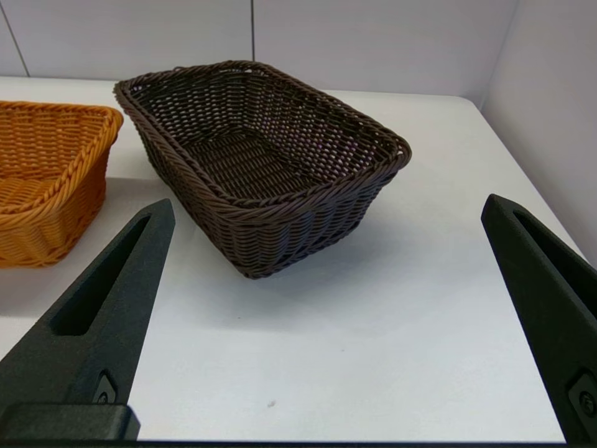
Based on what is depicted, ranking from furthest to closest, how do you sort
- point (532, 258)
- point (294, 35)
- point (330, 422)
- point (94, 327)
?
point (294, 35), point (330, 422), point (532, 258), point (94, 327)

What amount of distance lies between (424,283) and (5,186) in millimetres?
445

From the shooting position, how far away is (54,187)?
1.023 ft

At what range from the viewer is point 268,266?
0.339 metres

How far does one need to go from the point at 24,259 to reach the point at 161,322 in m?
0.137

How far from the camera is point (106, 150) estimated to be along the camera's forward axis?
1.274 feet

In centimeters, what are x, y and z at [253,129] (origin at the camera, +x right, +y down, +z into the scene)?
(-6.0, -12.6, 53.4)

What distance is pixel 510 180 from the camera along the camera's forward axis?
1.623ft

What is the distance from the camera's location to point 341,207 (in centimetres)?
33.7

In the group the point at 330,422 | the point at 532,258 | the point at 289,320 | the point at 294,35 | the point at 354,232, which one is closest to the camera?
the point at 532,258

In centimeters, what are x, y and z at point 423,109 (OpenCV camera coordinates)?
(20.3, -18.7, 65.7)

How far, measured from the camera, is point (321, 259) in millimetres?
372

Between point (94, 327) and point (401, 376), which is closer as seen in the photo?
point (94, 327)

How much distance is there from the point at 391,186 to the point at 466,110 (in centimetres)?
29.1

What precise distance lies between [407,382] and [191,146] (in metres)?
0.374

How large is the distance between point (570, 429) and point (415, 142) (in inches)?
20.36

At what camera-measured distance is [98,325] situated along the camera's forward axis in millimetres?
77

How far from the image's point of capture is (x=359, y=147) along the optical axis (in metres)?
0.405

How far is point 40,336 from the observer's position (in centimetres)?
7.4

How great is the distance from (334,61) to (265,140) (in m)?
0.250

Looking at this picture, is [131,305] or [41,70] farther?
[41,70]

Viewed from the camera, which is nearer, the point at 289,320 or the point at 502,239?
the point at 502,239

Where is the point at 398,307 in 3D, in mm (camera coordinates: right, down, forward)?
(82, 68, 330)
